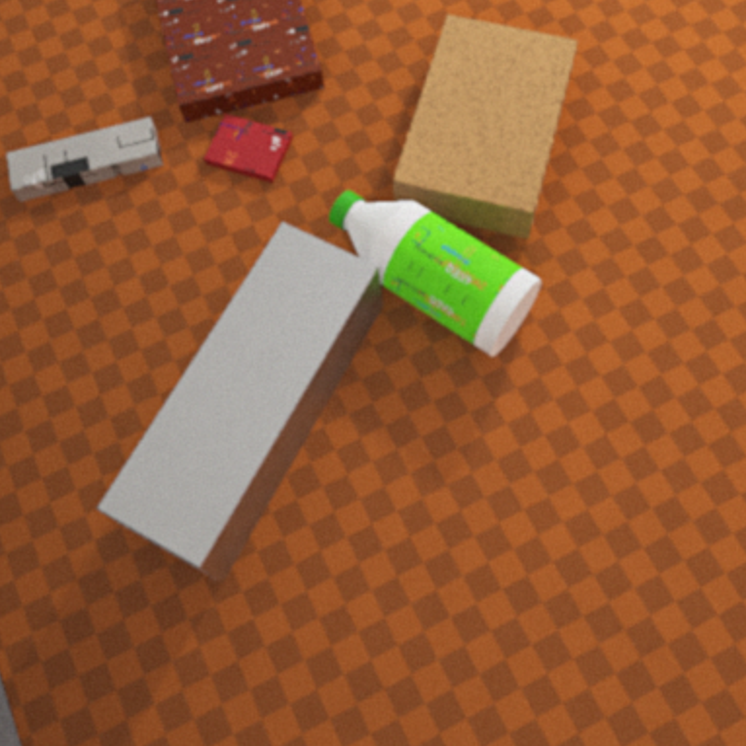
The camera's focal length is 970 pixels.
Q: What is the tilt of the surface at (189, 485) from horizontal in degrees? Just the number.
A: 0
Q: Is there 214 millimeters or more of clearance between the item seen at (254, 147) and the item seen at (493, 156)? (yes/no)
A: No
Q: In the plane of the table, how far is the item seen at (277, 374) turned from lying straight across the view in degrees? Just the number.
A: 61
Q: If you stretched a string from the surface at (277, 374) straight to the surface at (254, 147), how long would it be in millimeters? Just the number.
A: 240
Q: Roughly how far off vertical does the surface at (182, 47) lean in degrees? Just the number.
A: 90
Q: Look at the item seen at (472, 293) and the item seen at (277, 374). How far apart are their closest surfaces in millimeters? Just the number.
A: 5
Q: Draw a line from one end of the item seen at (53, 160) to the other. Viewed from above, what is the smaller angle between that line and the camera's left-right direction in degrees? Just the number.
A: 15
